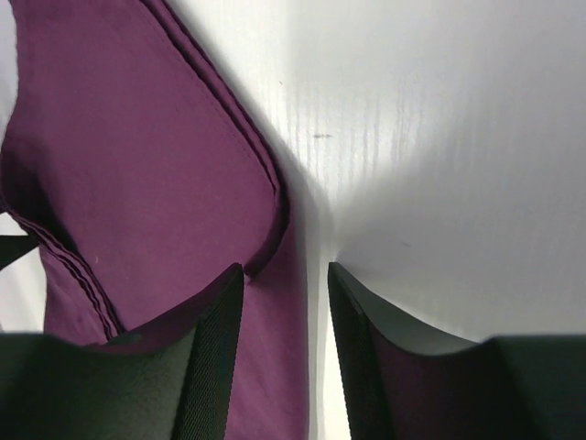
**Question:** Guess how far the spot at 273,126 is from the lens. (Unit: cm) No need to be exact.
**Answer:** roughly 14 centimetres

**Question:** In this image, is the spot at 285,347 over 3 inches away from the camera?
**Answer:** yes

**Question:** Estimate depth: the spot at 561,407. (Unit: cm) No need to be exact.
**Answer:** roughly 3 centimetres

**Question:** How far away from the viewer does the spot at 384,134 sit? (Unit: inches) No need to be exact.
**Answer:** roughly 5 inches

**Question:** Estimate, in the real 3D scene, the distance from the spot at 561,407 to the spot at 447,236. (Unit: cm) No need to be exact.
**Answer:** roughly 9 centimetres

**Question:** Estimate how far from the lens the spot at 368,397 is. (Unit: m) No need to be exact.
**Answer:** roughly 0.08 metres

